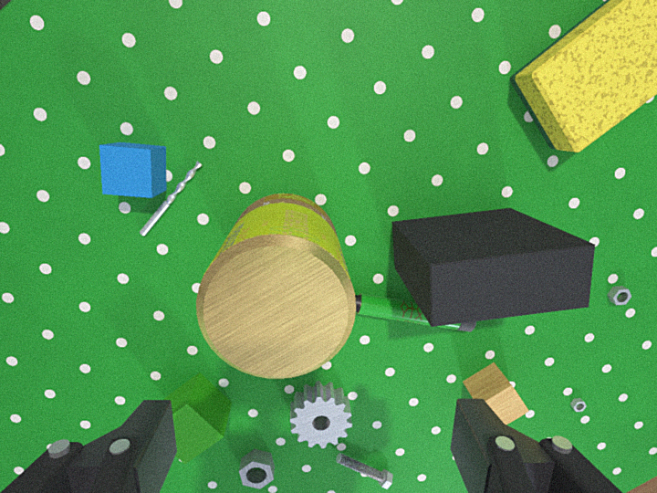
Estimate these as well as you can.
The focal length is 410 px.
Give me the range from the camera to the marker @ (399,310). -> 11.7 inches
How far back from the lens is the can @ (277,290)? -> 7.2 inches
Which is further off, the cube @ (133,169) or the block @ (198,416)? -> the block
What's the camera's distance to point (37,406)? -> 12.5 inches
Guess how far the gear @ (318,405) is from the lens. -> 12.2 inches
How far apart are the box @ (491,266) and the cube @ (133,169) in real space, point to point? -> 8.2 inches
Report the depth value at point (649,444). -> 14.6 inches
